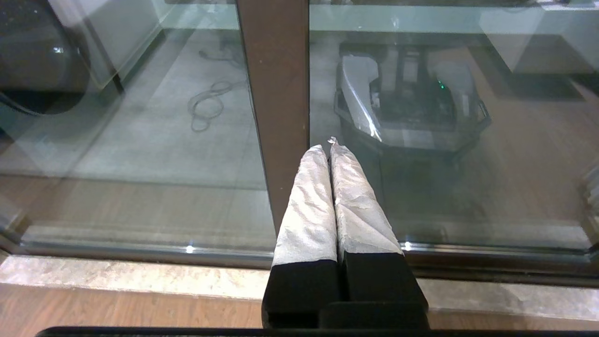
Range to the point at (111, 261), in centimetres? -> 86.0
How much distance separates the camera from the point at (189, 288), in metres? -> 0.824
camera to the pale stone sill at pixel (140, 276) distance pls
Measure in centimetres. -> 84.1
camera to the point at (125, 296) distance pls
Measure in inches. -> 31.9
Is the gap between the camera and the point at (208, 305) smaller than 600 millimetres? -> no
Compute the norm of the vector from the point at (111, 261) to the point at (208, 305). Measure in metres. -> 0.320
